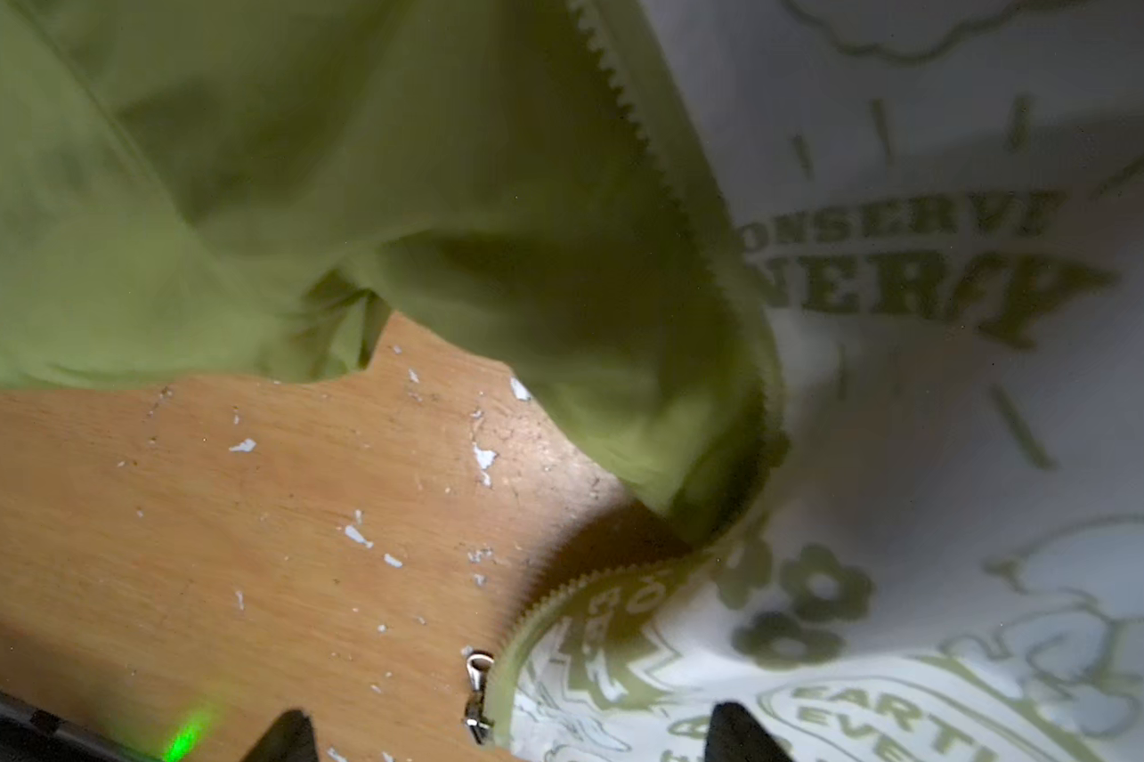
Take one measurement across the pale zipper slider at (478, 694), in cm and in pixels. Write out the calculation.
Real size ≈ 3.3 cm
Endpoints: (477, 744), (479, 652)
Apparent size = sqrt((479 - 477)^2 + (744 - 652)^2) = 92 px
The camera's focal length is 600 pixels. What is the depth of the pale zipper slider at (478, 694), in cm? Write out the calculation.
Distance = focal length * real size / apparent size = 600 * 3.3 / 92 = 21.5 cm
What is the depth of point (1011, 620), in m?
0.086
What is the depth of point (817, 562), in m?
0.091
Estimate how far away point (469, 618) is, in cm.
20.5
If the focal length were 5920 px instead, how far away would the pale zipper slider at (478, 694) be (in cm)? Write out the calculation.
Distance = focal length * real size / apparent size = 5920 * 3.3 / 92 = 212.3 cm
